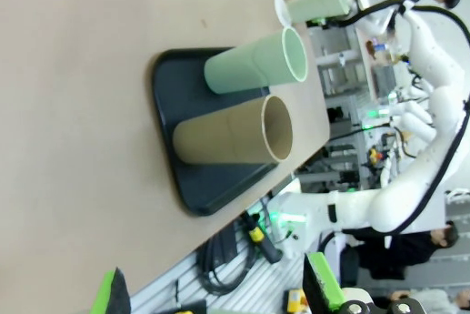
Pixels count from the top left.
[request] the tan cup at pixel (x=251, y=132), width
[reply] 7.2 centimetres
